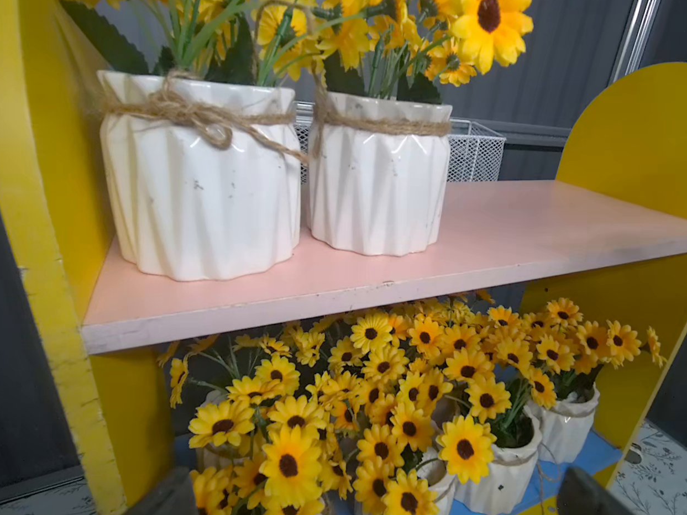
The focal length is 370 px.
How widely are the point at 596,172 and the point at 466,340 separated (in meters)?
0.273

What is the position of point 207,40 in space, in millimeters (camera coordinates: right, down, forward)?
(-59, -89, 173)

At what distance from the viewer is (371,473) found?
26.5 centimetres

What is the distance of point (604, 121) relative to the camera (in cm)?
41.6

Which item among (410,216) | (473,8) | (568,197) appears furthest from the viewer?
(568,197)

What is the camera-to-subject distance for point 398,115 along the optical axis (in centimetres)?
19.3

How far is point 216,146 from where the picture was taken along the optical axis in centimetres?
15.8

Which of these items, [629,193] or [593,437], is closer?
[629,193]

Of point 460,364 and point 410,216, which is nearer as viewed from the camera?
point 410,216

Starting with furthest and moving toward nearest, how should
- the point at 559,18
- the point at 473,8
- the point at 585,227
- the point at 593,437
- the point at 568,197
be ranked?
the point at 559,18 → the point at 593,437 → the point at 568,197 → the point at 585,227 → the point at 473,8

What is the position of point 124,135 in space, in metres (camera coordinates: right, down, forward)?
(-0.088, -0.046, 0.162)

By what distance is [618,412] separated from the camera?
41.3cm

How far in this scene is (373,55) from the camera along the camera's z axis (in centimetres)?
19.4

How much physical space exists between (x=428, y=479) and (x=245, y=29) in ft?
1.090

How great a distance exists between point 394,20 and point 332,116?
0.171 ft

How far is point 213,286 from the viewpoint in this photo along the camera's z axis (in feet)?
0.576

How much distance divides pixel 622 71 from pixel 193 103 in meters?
0.855

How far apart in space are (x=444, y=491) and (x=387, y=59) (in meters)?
0.302

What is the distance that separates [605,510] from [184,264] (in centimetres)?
16.9

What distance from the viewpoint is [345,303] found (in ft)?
0.603

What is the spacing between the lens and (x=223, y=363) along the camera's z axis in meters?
0.354

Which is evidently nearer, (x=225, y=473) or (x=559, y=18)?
(x=225, y=473)

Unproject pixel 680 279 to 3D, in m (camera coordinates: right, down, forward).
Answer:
(0.346, 0.021, 0.350)
